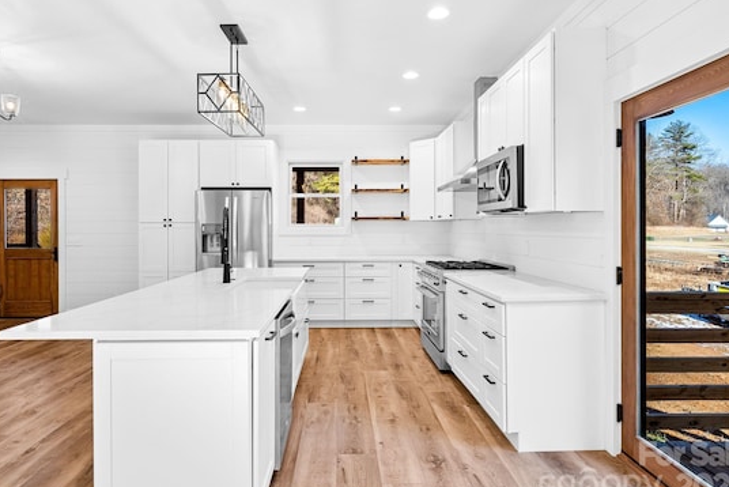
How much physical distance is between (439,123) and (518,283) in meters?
3.68

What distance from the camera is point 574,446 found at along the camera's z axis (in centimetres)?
271

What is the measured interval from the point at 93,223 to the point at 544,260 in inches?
229

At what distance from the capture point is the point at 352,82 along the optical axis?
15.0ft

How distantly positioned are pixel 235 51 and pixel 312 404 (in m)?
2.77

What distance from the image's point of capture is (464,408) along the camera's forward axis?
3.32 m

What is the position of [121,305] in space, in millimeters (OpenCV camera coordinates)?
(-1164, 296, 2206)

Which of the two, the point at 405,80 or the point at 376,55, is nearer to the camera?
the point at 376,55

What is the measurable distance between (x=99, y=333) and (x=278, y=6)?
229 cm

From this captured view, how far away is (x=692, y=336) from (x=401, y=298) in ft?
13.1

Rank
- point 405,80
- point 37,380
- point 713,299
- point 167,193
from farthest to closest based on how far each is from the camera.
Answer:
point 167,193, point 405,80, point 37,380, point 713,299

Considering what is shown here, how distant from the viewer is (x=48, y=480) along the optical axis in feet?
7.51

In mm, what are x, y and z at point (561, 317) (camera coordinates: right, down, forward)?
(1097, 413, 2692)

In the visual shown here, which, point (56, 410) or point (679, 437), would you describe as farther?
point (56, 410)

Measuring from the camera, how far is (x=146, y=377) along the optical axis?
1722 mm

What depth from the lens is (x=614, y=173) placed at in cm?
263

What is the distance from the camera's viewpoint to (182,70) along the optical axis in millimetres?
4133

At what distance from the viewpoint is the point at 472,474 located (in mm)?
2435

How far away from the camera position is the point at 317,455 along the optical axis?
2595 mm

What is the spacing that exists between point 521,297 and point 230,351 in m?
1.64

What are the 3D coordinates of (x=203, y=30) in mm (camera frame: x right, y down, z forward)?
(-1166, -1539, 3298)

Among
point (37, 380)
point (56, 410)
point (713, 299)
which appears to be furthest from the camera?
point (37, 380)

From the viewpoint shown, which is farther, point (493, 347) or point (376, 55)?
point (376, 55)
